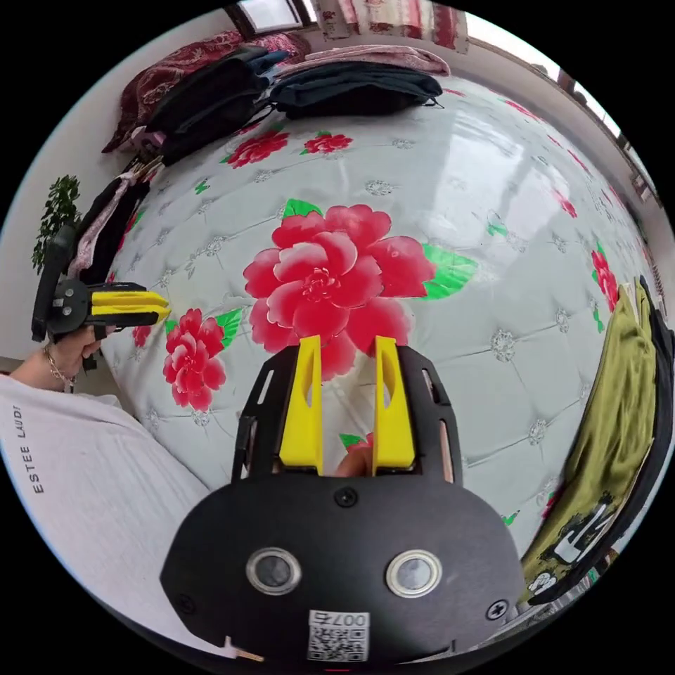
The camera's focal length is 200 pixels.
1. Estimate the camera's range to pixel (365, 264). Report lengths in centimetres. Tell me briefly.
Approximately 19.7 cm.
2. Compute the depth of pixel (211, 235) in camera coordinates. Report lengths in centimetres. Answer in a sentence.
It's 24.2 cm away.
3. Does pixel (473, 480) fall at a range of less than 10 cm from the camera? True or false?
false
4. What distance separates pixel (413, 288) from the camera? Report lengths in centimetres. Tell me briefly.
Estimated at 18.6 cm.
5. Need depth of pixel (463, 278) from the camera. Report lengths in centimetres. Tell me briefly.
Around 17.9 cm.
6. Looking at this photo, what's the depth of pixel (368, 364)? Report lengths in centimetres. Tell me briefly.
Estimated at 18.4 cm.
7. Depth to pixel (356, 272), please. Report lengths in centimetres. Tell me briefly.
Around 19.7 cm.
